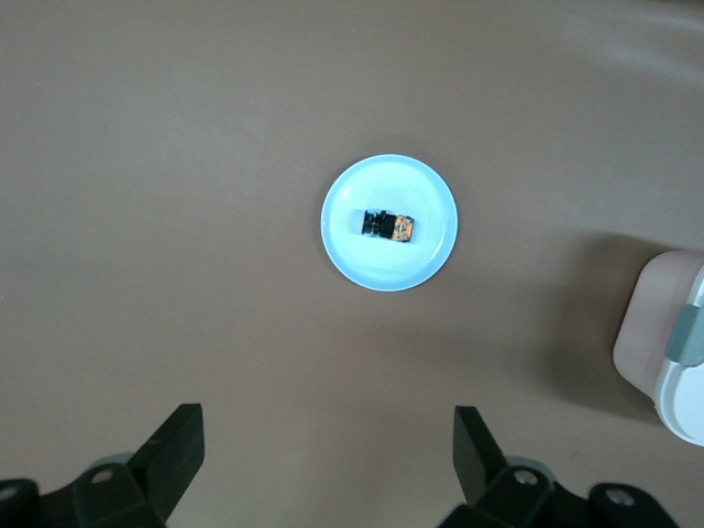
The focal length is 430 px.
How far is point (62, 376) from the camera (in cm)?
63.3
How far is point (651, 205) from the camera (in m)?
0.591
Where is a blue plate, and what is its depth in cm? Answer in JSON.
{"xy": [397, 184], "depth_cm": 58.5}
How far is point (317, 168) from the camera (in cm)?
58.9
